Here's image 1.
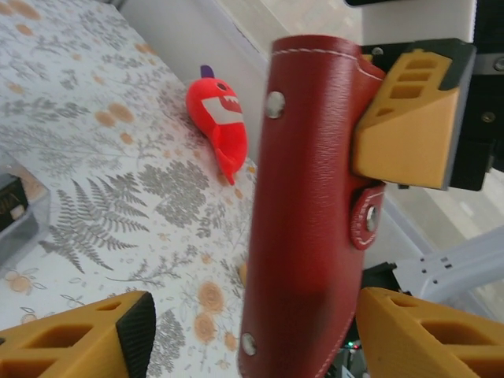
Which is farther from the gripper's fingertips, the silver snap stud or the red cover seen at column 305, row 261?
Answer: The silver snap stud.
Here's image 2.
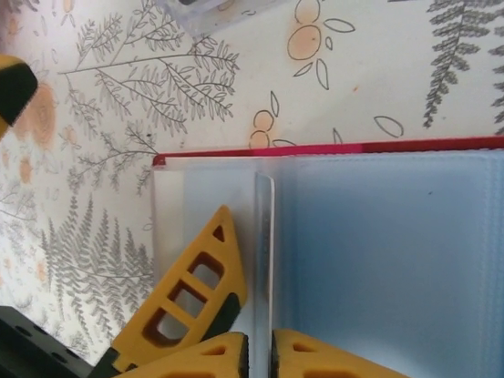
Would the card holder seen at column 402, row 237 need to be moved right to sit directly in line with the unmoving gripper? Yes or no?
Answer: No.
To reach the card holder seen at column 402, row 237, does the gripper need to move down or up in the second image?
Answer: Up.
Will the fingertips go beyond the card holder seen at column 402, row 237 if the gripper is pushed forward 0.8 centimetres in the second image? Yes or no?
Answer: No.
